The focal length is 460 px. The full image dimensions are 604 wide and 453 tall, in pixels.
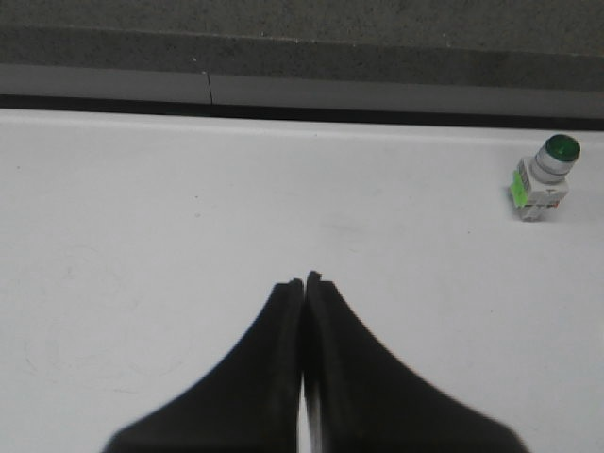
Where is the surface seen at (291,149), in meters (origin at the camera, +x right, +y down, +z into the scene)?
(-0.011, -0.054, 0.444)

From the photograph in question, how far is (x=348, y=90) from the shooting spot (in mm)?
439

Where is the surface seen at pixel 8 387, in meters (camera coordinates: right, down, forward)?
(-0.194, 0.120, 0.308)

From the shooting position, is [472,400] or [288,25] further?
[288,25]

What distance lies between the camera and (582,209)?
421mm

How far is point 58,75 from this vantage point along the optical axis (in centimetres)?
42.4

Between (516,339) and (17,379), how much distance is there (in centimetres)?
35.3

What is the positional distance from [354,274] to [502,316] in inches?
4.61

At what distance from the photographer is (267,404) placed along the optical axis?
0.065 m

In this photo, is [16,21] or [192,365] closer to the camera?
[192,365]

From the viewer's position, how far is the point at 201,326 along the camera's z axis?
0.340 m

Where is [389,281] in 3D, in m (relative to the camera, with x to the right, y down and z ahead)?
(0.069, 0.061, 0.370)

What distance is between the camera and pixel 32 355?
1.051 ft

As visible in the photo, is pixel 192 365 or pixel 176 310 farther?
pixel 176 310

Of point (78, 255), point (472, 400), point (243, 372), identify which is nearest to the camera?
point (243, 372)

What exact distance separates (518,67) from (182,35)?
288 millimetres

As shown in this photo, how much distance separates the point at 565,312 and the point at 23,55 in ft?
1.607

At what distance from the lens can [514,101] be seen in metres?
0.456

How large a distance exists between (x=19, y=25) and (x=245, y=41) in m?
0.180

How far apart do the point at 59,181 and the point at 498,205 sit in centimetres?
38.9

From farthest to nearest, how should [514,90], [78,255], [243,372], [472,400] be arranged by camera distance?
[514,90], [78,255], [472,400], [243,372]

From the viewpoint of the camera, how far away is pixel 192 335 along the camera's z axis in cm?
33.6

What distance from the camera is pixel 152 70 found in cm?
40.7
